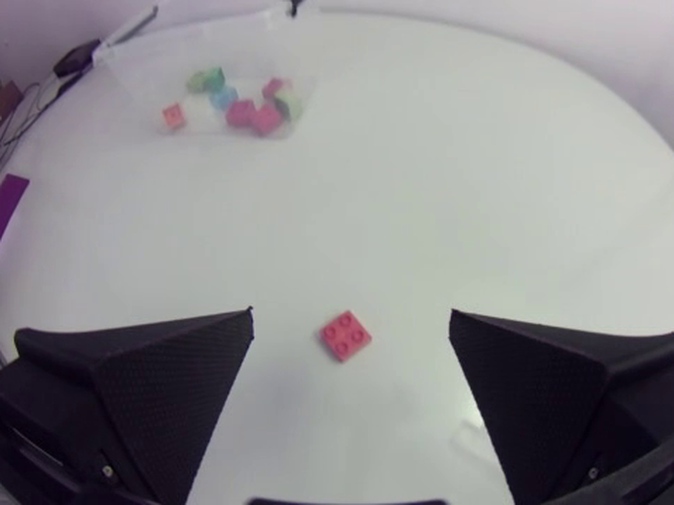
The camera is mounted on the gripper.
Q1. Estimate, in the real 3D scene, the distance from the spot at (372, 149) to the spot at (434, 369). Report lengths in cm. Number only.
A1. 25.3

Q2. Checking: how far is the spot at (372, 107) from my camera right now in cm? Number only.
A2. 39.7

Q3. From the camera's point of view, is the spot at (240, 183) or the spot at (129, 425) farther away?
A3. spot at (240, 183)

